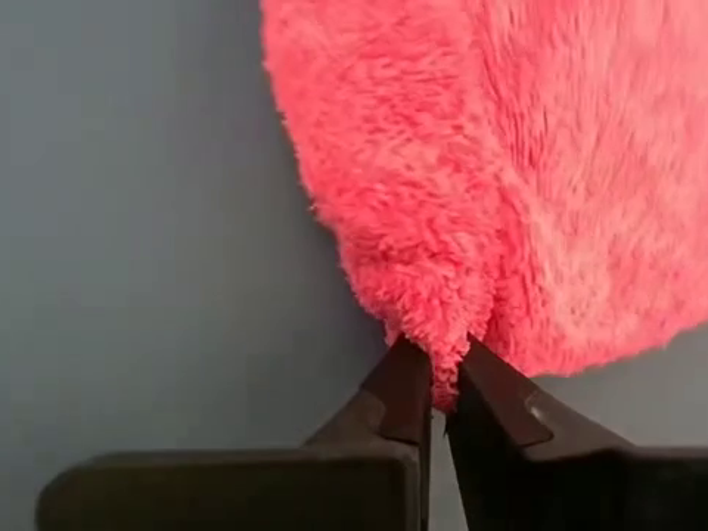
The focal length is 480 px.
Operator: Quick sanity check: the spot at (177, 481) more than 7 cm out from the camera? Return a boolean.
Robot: false
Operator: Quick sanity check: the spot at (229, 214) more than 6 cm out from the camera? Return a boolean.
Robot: true
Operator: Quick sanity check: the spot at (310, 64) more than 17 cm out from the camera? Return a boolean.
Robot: false
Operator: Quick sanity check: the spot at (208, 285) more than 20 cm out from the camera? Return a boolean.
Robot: false
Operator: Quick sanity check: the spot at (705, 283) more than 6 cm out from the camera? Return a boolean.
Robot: true
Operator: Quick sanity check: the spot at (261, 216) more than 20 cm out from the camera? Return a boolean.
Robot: false
